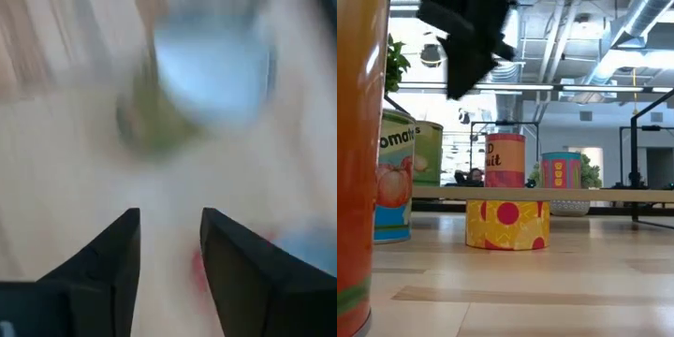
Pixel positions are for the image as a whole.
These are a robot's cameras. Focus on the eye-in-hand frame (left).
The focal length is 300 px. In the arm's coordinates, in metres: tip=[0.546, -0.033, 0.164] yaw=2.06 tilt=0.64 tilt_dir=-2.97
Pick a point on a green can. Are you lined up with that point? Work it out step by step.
Green can: pixel (205, 78)
Spot straight below the gripper: (117, 232)
Gap right in the picture ≈ 0.022 m
Gap up in the picture ≈ 0.069 m
Picture right, in the arm's axes = (cos(yaw), sin(yaw)) = (cos(2.06), sin(2.06)) = (-0.470, 0.883)
Picture up, in the arm's axes = (-sin(yaw), cos(yaw)) = (-0.883, -0.470)
Move = gap right × picture right + gap up × picture up = 0.022 × (-0.470, 0.883) + 0.069 × (-0.883, -0.470) = (-0.071, -0.013) m
New position = tip + move = (0.546, -0.033) + (-0.071, -0.013) = (0.475, -0.046) m
Length of the move = √((-0.071)² + (-0.013)²) = 0.072 m
Lined up (within 0.02 m)? 0.072 ≥ 0.02, so no
